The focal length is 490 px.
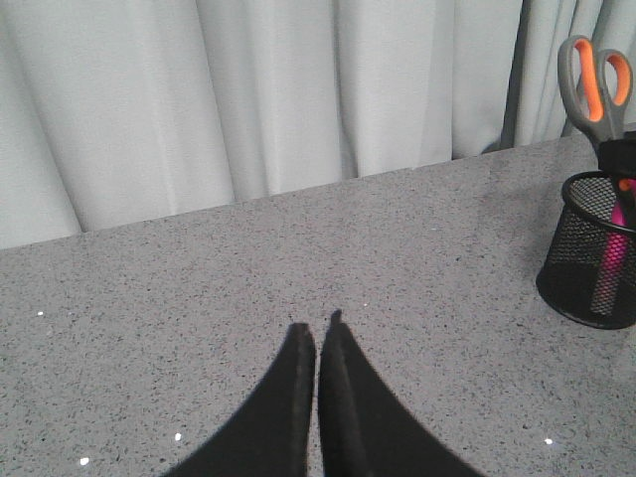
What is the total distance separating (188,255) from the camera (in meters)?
0.472

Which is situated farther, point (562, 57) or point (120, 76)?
point (120, 76)

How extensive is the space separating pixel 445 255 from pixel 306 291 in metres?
0.141

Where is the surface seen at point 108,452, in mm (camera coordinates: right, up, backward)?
(-132, -147, -311)

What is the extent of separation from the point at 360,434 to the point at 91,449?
1.007 feet

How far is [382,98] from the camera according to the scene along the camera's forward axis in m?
0.552

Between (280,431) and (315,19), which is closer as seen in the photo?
(280,431)

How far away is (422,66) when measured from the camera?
0.535 metres

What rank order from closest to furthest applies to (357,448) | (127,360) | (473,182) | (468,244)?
(357,448)
(127,360)
(468,244)
(473,182)

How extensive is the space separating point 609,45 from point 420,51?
29.8 centimetres

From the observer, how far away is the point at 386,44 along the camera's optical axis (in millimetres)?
517

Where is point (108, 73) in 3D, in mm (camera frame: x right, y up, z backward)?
(-190, 133, -449)

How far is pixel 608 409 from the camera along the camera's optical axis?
33.1 centimetres

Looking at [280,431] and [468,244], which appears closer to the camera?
[280,431]

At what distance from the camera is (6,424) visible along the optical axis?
0.327 metres

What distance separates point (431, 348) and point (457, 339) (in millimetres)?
23

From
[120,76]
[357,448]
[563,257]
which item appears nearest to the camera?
[357,448]

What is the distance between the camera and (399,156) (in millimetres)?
602

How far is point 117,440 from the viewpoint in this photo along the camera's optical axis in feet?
1.041

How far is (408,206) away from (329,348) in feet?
1.498

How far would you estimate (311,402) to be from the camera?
0.083 metres

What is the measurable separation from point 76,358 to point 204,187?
0.214 m

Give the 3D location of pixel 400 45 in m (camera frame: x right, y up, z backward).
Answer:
(0.087, 0.183, -0.519)
